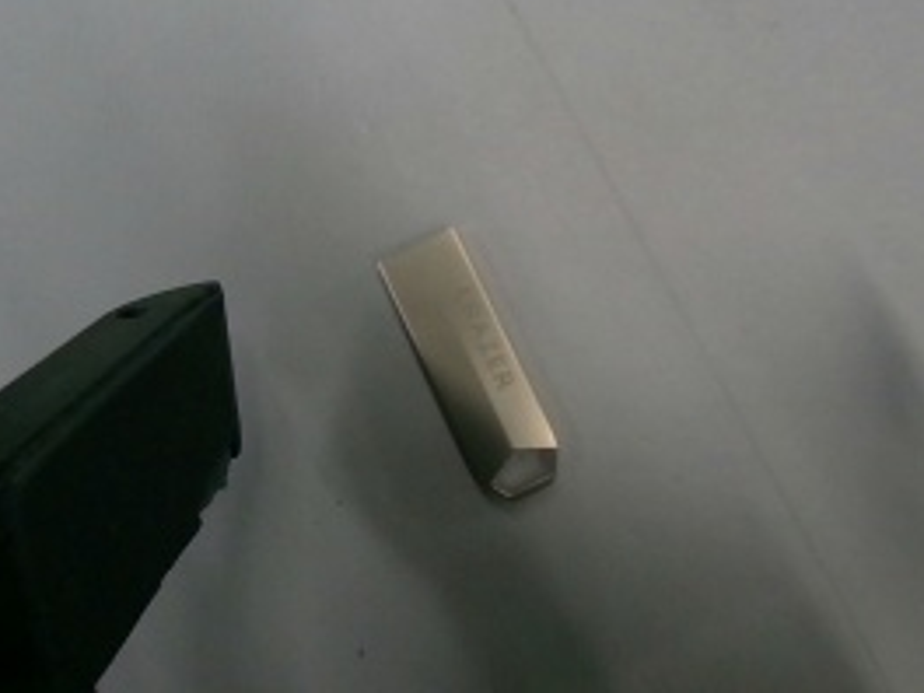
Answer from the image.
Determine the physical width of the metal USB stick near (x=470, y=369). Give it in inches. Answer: My estimate is 0.5 in.
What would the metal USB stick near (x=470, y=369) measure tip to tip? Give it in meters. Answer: 0.039 m, roughly.
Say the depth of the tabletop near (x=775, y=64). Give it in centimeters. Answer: Its depth is about 11.6 cm.
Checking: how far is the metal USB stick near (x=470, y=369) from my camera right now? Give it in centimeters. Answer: 11.0 cm from the camera.
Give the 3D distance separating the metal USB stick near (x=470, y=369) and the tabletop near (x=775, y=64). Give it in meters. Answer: It comes to 0.065 m.
